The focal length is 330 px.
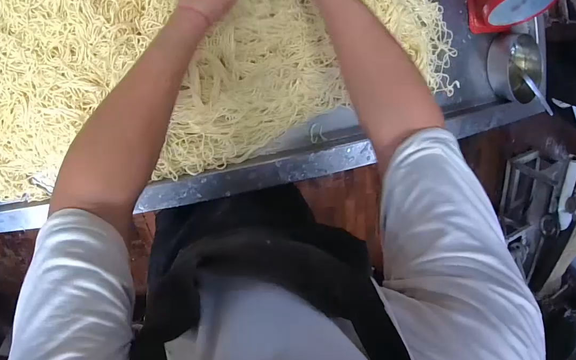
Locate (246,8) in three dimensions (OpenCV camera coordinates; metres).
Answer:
(-0.050, -0.227, 0.397)

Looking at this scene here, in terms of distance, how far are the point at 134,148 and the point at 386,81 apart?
0.276m

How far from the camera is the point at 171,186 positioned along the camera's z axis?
21.46 inches

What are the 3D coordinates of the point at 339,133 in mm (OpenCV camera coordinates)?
(96, -84, 607)

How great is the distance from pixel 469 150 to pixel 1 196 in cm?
237.3

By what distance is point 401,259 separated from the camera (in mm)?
285

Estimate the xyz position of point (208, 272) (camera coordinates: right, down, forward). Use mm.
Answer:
(-75, 92, 308)

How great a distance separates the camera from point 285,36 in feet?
1.475

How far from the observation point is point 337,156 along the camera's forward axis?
0.592m

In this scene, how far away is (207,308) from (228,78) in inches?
12.69

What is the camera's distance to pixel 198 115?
0.486 m

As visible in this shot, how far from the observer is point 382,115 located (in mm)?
359

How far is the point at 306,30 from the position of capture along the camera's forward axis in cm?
44.7

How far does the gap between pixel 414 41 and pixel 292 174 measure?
0.334 meters

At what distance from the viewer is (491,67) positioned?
2.088 feet

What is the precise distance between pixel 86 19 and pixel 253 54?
25.4 cm

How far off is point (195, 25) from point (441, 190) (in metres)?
0.301

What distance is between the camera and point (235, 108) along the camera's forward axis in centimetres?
50.8
